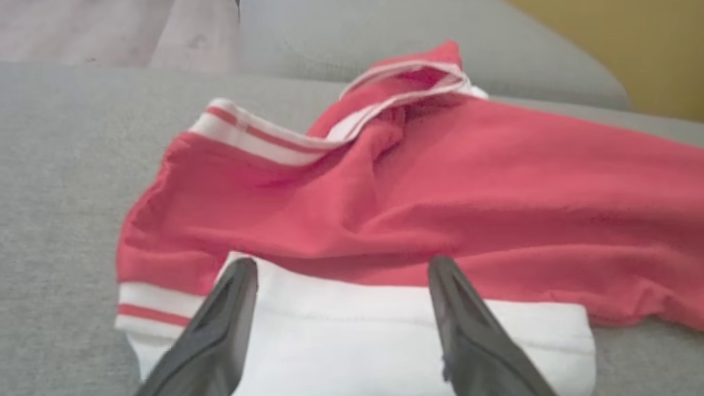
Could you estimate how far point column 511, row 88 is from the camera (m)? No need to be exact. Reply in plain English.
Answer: Its depth is about 0.58 m.
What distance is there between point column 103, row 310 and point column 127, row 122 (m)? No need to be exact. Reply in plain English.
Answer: That's roughly 0.14 m.
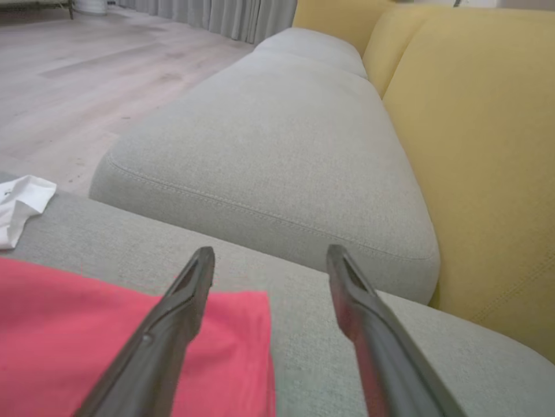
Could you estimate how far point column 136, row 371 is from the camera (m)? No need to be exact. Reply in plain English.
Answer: Its depth is about 0.06 m.
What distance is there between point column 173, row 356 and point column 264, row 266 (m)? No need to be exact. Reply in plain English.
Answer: That's roughly 0.20 m.
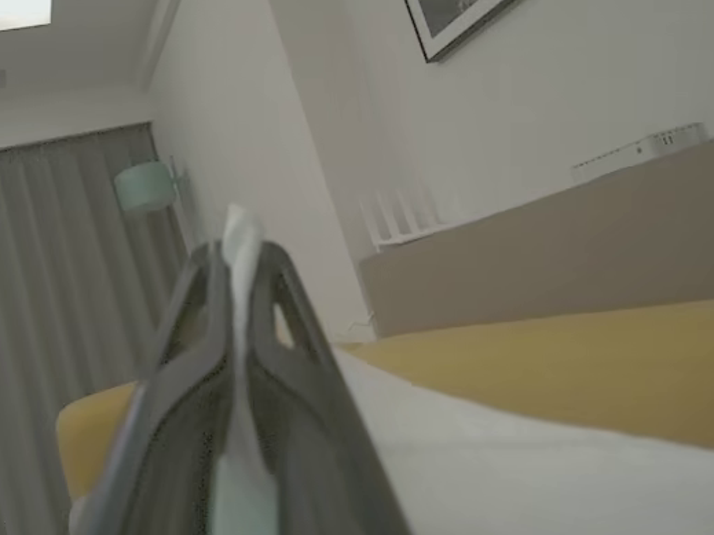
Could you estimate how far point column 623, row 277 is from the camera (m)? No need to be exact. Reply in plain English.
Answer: Its depth is about 1.23 m.
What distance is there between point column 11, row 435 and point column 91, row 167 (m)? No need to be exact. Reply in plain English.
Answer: That's roughly 1.51 m.
